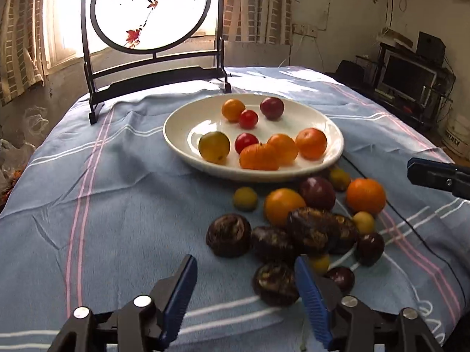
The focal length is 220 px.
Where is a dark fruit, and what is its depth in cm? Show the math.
Pixel: (229, 232)
Endpoints: (228, 214), (228, 257)
Apparent span = 257 - 214 = 43 px
Physical span ≈ 3.6 cm
Depth = focal length * physical span / apparent span = 220 * 3.6 / 43 = 18.4 cm
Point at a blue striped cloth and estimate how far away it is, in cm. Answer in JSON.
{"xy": [105, 212], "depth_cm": 20.4}
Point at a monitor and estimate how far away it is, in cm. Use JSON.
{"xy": [405, 77], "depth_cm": 103.1}
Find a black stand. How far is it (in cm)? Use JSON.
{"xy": [190, 73], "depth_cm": 48.2}
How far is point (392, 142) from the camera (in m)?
0.368
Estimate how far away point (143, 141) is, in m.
0.305
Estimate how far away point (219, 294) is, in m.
0.155
